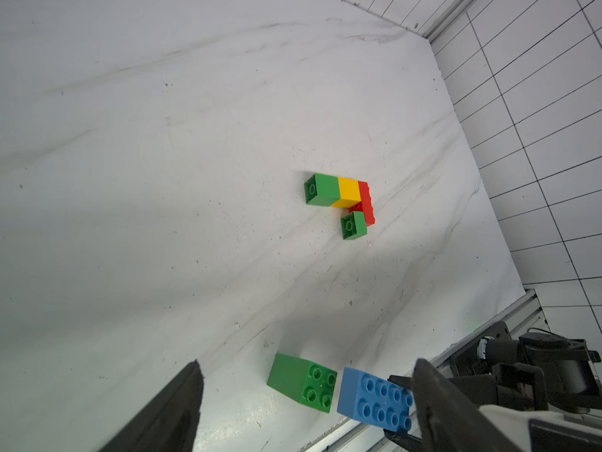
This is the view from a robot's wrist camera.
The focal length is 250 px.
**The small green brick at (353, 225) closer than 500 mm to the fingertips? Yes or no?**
Yes

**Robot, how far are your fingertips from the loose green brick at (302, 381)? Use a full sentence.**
The gap between the jaw tips and the loose green brick at (302, 381) is about 14.6 cm.

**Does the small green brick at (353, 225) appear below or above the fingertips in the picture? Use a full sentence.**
The small green brick at (353, 225) appears above the fingertips in the picture.

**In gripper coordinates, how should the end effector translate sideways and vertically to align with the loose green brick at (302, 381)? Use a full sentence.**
The sideways and vertical offset from the gripper's axis to the loose green brick at (302, 381) is 0.5 cm right and 12.4 cm down.

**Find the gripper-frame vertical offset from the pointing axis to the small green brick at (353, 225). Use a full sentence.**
The up/down offset of the small green brick at (353, 225) from the tool axis, in the gripper's frame, is 7.5 cm down.

